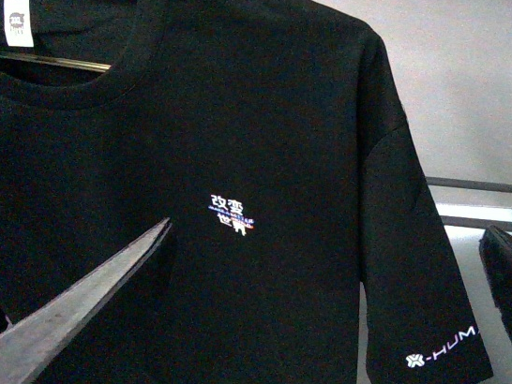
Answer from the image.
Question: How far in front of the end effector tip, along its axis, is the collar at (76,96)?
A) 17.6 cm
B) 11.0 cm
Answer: A

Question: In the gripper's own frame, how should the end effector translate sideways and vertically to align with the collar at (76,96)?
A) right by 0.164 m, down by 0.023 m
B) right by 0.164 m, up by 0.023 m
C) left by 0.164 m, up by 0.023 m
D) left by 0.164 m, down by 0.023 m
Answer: D

